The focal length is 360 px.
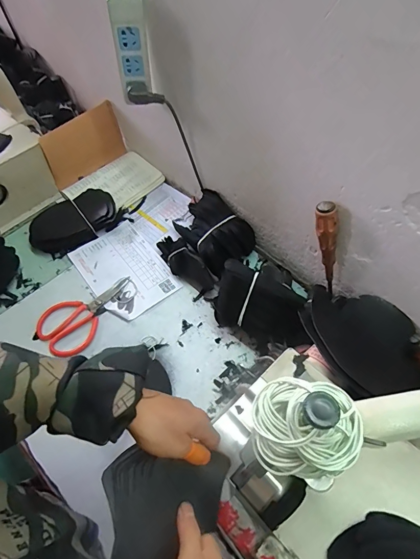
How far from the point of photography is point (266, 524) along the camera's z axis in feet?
1.243

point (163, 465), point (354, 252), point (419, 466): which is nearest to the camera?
point (163, 465)

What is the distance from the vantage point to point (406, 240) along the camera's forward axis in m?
0.468

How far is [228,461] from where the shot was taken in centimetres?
40.3

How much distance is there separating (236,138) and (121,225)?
1.035 ft

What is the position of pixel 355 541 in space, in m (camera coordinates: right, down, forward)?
(0.147, 0.265, 0.361)

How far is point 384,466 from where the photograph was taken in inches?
15.92

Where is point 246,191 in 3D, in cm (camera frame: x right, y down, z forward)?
(6.7, -16.4, 65.9)

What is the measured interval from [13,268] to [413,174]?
69.3 centimetres

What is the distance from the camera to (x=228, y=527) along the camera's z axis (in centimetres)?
38.0

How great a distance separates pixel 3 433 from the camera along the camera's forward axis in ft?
1.044

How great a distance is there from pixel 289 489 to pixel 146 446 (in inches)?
7.00

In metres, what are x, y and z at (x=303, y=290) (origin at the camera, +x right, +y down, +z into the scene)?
(0.184, 0.023, 0.704)

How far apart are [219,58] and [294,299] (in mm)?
382

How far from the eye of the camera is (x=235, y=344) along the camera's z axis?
637 mm

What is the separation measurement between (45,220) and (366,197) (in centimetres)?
61.5

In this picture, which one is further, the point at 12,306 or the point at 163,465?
the point at 12,306

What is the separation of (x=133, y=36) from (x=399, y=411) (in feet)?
2.034

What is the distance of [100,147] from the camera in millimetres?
831

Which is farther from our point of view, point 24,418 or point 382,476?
point 382,476

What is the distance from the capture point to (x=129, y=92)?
23.79 inches

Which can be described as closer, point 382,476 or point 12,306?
point 382,476

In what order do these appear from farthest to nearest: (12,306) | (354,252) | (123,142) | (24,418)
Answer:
(123,142), (12,306), (354,252), (24,418)
